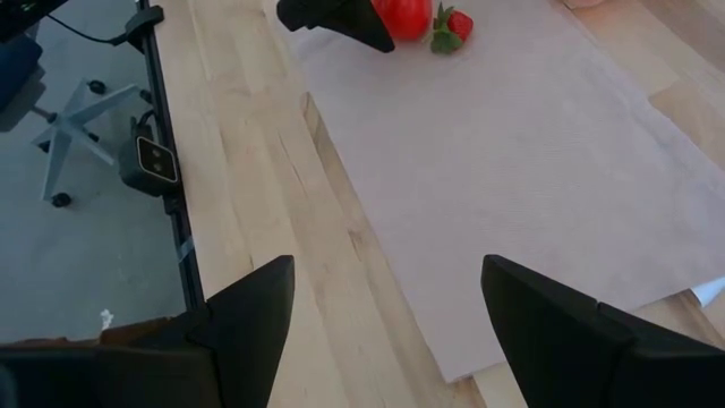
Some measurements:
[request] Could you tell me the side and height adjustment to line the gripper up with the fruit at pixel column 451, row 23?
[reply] 0.068 m to the right / 0.093 m up.
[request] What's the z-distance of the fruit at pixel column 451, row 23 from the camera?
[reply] 0.315 m.
